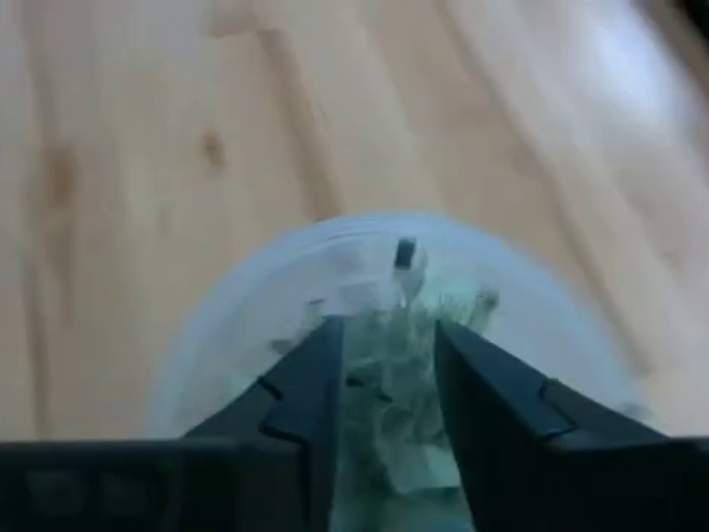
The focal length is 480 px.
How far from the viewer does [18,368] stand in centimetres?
17.9

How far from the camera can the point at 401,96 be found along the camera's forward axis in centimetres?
24.0

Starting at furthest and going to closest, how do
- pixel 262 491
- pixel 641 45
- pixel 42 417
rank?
pixel 641 45
pixel 42 417
pixel 262 491

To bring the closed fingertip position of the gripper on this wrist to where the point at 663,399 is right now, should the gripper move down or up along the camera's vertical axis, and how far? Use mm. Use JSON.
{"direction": "down", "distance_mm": 36}

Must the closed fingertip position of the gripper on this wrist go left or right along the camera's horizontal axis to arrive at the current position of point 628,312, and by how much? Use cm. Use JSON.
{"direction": "right", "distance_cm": 10.7}

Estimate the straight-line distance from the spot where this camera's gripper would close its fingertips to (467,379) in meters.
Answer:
0.027

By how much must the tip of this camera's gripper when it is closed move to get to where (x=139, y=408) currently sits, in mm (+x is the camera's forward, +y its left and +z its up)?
(68, 90, -35)

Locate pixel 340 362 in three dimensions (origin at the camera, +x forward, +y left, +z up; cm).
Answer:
(8.8, 0.3, -1.8)

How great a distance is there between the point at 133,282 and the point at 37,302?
0.122 feet

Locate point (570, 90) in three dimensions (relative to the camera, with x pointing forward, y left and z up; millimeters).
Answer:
(249, -113, 91)

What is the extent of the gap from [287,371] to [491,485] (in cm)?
3.7

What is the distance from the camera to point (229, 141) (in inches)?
8.79

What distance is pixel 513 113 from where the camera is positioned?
0.241 metres

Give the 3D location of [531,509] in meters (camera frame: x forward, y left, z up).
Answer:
(0.063, -0.023, -0.032)

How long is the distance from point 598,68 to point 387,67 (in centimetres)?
11.5

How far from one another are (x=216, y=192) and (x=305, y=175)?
4.0 cm

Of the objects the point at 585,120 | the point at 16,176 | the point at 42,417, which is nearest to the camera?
the point at 42,417

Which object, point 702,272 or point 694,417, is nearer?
point 694,417

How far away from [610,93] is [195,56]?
21.5 cm

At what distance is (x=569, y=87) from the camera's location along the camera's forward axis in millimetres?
250

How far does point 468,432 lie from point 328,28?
0.761ft

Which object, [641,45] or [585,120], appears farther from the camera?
[641,45]

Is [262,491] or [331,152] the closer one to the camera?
[262,491]

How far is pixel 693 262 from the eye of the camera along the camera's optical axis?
21.6cm

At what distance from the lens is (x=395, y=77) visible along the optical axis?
244 millimetres

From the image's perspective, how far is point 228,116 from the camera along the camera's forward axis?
228mm

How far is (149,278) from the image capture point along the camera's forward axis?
196 mm
